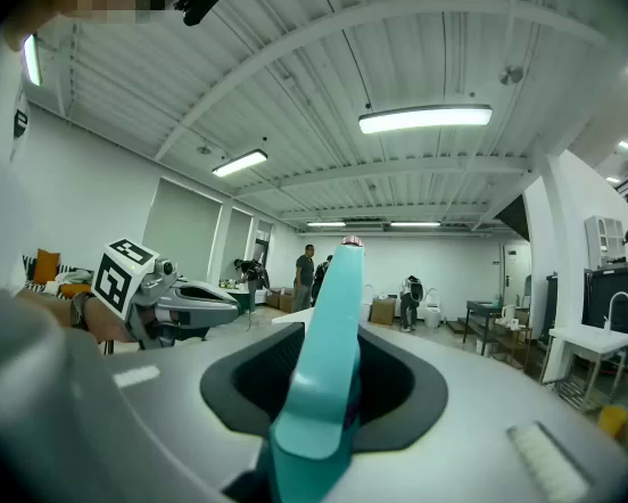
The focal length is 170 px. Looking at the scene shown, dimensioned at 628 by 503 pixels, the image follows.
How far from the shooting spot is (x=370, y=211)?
4114mm

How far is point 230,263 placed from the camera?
4522mm

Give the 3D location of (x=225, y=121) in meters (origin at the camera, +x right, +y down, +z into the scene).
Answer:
(-1.195, -1.692, 1.802)

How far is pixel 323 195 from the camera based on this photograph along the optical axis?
385.6cm

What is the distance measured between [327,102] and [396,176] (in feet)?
5.952

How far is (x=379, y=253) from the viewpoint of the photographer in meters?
5.313

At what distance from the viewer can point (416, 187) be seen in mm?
2836

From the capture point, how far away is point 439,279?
14.192 feet

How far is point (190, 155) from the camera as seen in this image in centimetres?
257.7

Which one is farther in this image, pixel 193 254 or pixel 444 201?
pixel 193 254

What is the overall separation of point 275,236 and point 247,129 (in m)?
3.956

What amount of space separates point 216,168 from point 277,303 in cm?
402.9

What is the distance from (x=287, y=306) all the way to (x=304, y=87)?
16.209ft

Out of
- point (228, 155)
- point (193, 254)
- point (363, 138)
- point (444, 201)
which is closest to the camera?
point (363, 138)

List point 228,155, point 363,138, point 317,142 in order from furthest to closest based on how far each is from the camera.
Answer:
1. point 228,155
2. point 317,142
3. point 363,138

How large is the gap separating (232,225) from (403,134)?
4414 millimetres

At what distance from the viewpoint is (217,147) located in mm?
2126

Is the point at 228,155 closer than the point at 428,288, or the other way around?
the point at 228,155

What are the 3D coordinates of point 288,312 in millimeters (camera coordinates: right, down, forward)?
(-761, 1787, 4919)

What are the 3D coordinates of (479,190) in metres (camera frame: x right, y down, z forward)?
(3.176, -1.149, 2.353)

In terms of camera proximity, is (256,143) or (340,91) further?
(256,143)

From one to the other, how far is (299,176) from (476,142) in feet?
9.358

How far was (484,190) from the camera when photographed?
229.5 centimetres
